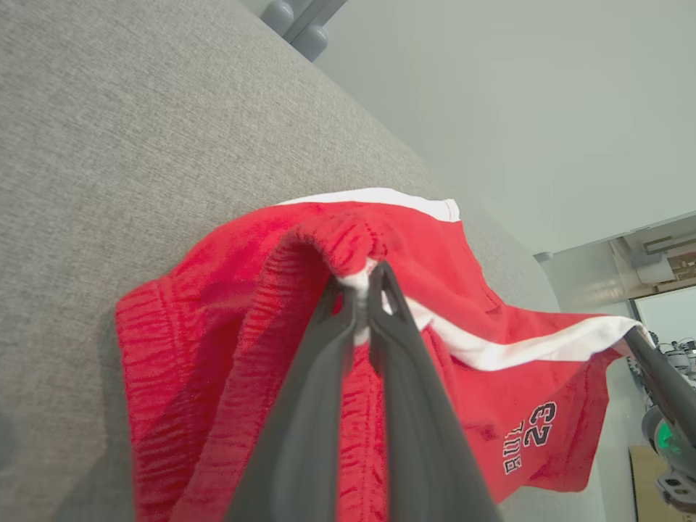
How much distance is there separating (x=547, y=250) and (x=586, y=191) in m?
0.284

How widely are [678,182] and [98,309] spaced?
1103 mm

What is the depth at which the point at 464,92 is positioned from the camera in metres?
0.626

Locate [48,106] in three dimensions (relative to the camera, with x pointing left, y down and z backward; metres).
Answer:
(0.114, -0.059, -0.130)

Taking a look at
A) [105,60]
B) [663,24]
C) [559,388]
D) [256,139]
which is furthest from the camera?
[663,24]

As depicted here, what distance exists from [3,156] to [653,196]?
1136 millimetres

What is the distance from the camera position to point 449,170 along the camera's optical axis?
80.7 centimetres

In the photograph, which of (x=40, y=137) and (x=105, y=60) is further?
(x=105, y=60)

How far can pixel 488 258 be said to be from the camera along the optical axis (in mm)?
394

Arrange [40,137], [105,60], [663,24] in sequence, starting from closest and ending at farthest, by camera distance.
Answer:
[40,137]
[105,60]
[663,24]

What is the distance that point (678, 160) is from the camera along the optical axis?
0.727m

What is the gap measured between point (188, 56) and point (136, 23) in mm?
27

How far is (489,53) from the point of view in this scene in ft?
1.832

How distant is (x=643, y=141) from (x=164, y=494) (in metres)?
0.935

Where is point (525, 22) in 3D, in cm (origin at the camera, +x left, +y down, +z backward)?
(-26.9, -36.3, -51.1)

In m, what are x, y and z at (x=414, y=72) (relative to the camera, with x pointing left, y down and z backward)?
(-0.116, -0.329, -0.600)

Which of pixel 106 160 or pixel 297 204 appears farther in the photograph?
pixel 297 204

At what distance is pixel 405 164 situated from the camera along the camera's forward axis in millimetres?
334

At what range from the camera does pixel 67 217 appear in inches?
4.92

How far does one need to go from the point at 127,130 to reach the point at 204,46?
8.4 cm

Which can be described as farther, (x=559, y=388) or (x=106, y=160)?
(x=559, y=388)

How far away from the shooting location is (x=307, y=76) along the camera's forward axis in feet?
0.875

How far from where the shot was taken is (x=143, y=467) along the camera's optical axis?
0.385 feet
